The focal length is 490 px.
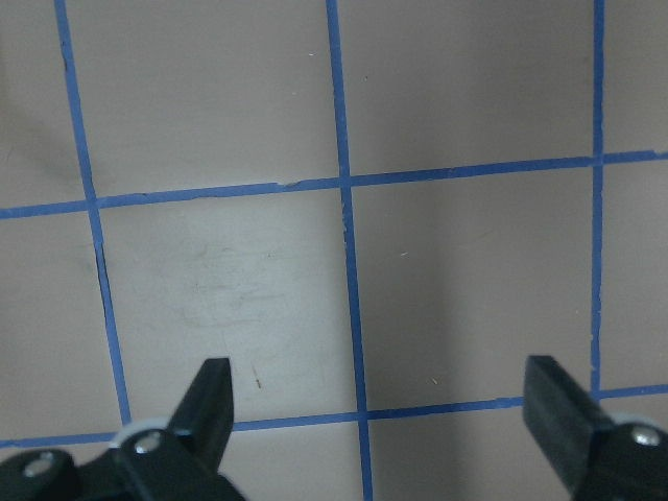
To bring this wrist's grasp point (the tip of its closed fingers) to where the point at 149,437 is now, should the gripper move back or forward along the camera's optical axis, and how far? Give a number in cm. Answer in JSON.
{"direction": "back", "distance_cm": 5.9}

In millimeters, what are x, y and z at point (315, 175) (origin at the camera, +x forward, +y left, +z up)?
(456, 25, 68)

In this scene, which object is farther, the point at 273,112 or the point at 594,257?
the point at 594,257

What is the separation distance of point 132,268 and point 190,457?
41.0 centimetres

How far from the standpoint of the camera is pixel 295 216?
0.463 m

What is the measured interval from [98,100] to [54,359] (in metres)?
0.256

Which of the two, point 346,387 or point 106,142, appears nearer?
point 106,142

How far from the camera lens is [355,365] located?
48.9 centimetres

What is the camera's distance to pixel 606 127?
0.454m

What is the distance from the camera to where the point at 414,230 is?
46.7cm

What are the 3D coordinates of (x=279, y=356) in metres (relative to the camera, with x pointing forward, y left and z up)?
(0.486, 0.063, -0.107)

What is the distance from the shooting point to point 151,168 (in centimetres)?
45.3

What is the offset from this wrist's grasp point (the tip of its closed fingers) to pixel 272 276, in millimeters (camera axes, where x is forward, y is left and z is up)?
(313, 79, 12)

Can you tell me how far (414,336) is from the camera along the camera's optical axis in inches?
19.10

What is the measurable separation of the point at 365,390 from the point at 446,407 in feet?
0.278

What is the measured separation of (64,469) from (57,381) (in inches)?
18.31

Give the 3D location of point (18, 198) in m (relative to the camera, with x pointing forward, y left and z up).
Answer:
(0.455, 0.303, 0.047)

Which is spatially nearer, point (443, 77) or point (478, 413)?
point (443, 77)

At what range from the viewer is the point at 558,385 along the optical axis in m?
0.123

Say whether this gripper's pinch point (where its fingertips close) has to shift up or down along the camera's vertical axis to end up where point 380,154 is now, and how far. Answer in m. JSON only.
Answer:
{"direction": "up", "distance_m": 0.126}

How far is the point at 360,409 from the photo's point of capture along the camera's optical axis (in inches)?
19.59

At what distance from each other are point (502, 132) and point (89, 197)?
1.279 ft

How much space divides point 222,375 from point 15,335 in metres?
0.451

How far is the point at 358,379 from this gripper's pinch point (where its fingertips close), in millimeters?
345

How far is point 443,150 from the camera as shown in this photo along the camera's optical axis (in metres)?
0.455
